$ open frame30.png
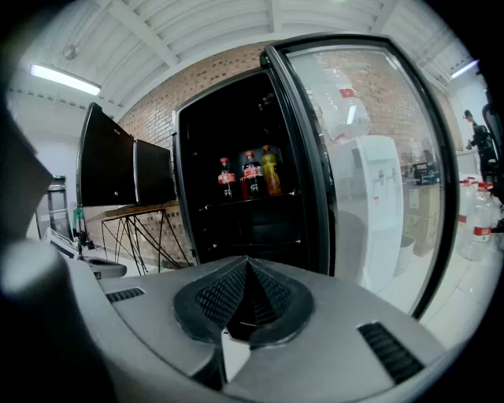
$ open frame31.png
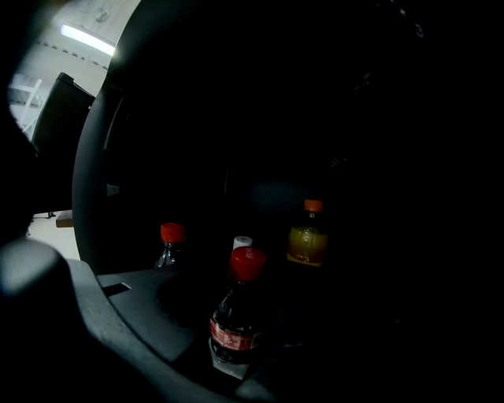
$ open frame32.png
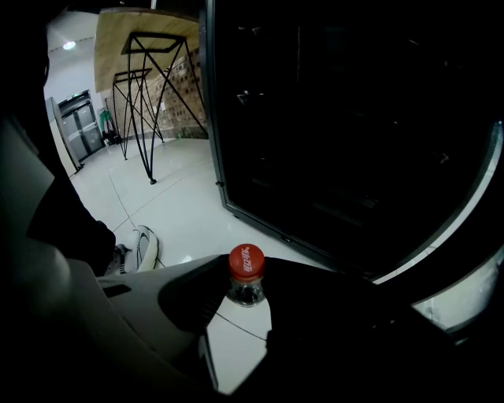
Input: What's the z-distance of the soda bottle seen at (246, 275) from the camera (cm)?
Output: ~8.2 centimeters
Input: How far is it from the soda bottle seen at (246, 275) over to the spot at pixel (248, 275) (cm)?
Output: ~0.2 centimeters
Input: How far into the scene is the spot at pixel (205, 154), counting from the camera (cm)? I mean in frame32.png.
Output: ~68.2 centimeters
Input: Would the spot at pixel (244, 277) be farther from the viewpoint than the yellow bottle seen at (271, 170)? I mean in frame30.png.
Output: Nope
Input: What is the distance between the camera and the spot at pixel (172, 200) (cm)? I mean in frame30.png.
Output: ~87.8 centimeters
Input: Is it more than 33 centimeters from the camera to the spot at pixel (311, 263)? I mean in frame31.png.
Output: Nope
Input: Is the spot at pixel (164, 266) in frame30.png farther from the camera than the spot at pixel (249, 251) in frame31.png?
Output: Yep
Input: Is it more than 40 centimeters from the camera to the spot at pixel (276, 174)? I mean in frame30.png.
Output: Yep
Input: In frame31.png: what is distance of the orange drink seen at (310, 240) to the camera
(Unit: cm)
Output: ~15.1 centimeters
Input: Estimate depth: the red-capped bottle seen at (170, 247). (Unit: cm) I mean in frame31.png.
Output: ~11.6 centimeters
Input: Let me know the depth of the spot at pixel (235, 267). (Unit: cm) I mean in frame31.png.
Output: ~7.5 centimeters
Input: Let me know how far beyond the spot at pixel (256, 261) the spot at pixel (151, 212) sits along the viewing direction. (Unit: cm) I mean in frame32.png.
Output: ~24.6 centimeters
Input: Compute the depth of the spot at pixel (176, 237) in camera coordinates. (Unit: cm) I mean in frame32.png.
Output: ~27.1 centimeters
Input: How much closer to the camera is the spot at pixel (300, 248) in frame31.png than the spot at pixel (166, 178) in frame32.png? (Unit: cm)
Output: 35.0 centimeters
